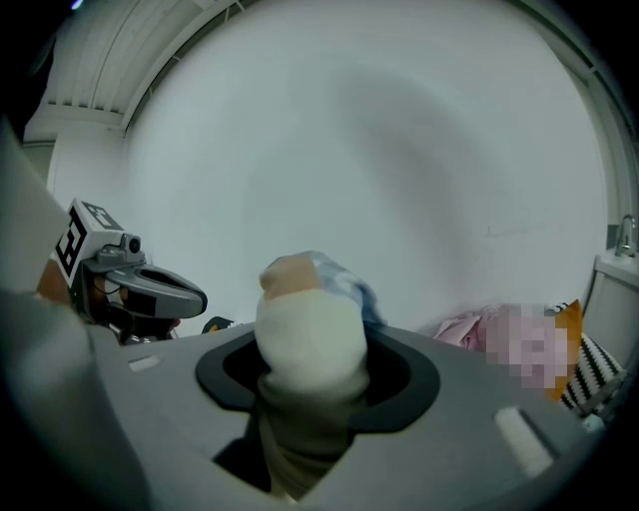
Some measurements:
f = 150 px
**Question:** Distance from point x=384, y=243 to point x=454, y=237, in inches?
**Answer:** 6.8

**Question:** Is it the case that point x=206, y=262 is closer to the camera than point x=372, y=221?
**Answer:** no

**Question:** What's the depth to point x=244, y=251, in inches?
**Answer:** 18.0

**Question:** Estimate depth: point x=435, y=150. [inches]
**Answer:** 10.1

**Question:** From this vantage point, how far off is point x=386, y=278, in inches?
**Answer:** 13.8

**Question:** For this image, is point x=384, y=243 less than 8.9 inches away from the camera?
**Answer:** no

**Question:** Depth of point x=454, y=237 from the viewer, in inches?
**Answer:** 11.2

